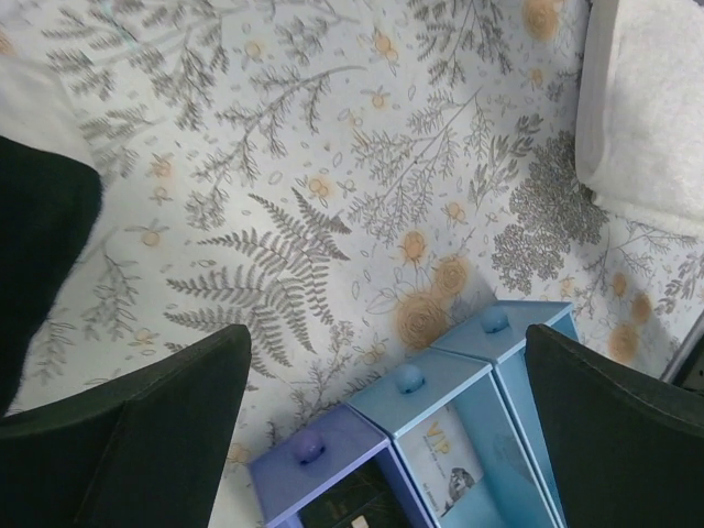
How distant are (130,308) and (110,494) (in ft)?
0.73

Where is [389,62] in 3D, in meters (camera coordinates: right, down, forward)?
(0.028, -0.147, 0.343)

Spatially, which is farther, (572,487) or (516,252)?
(516,252)

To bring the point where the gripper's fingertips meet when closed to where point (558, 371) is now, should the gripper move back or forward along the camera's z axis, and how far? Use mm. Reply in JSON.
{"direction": "back", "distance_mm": 33}

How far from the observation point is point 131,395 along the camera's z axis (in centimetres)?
9.0

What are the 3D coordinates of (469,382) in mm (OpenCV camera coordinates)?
(69, 70, 272)

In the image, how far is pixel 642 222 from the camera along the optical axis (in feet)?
1.40

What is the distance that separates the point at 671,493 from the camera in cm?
6.8

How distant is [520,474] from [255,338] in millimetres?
198

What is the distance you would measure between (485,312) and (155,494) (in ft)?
0.89

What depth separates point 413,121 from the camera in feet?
1.14

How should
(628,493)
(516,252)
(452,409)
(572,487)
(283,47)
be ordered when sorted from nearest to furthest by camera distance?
(628,493) → (572,487) → (283,47) → (452,409) → (516,252)

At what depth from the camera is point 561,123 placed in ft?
1.31

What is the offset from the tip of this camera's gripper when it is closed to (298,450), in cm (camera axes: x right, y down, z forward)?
(-4.2, 8.7, 12.6)

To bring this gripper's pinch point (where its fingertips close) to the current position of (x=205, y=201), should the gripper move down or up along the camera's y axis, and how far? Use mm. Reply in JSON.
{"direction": "up", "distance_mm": 58}

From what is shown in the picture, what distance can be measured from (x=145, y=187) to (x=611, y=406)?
272mm

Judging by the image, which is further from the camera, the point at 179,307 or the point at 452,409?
the point at 452,409

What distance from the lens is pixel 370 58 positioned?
0.34 meters

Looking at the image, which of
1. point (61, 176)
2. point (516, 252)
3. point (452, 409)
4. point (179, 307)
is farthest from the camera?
point (516, 252)

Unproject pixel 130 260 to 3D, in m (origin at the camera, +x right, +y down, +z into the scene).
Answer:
(-0.126, -0.002, 0.284)

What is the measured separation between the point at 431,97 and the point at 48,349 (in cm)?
29.6

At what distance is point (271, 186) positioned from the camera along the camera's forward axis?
0.31 metres

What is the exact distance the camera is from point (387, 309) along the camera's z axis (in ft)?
1.12

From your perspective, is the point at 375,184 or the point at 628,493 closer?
the point at 628,493

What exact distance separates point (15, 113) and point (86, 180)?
3.7 centimetres

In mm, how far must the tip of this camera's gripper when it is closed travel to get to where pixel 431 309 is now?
210

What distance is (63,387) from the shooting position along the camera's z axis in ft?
0.89
